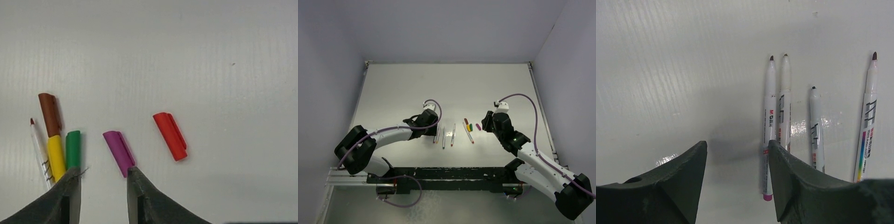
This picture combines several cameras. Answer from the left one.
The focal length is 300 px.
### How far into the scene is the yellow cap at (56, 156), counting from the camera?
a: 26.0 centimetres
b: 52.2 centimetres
a

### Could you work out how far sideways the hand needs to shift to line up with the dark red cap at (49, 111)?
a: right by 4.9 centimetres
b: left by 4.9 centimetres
b

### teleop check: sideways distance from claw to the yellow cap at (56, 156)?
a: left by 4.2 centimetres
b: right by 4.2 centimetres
a

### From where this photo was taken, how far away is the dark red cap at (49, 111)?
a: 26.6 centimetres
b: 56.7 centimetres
a

